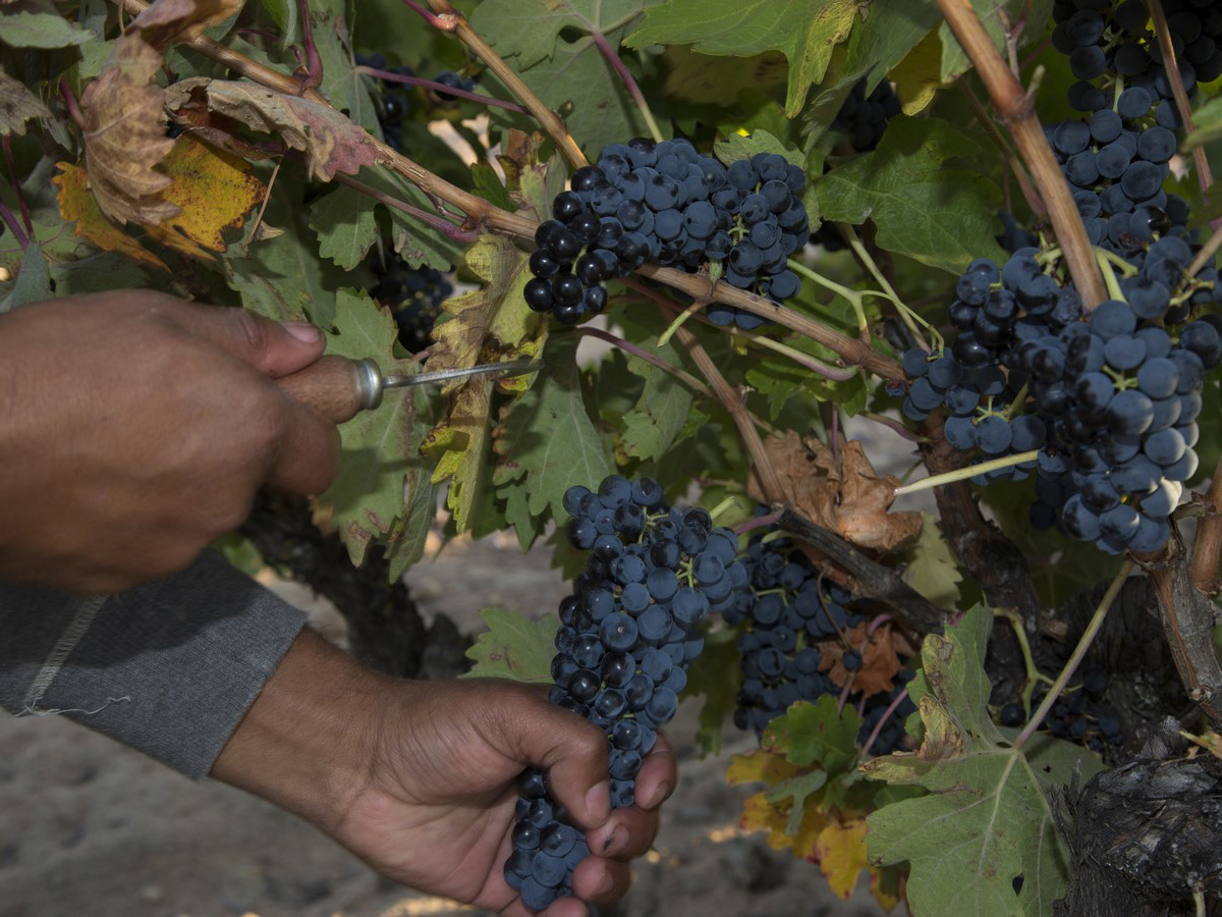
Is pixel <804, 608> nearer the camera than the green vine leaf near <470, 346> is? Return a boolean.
False
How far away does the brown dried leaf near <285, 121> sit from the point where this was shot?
About 77.8 centimeters.
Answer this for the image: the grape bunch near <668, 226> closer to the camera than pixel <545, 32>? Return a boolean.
True
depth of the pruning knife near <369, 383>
It's about 79.0 centimeters away.
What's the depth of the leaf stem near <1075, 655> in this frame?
Roughly 83.5 centimeters from the viewpoint.
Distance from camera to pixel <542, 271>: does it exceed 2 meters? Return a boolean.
False
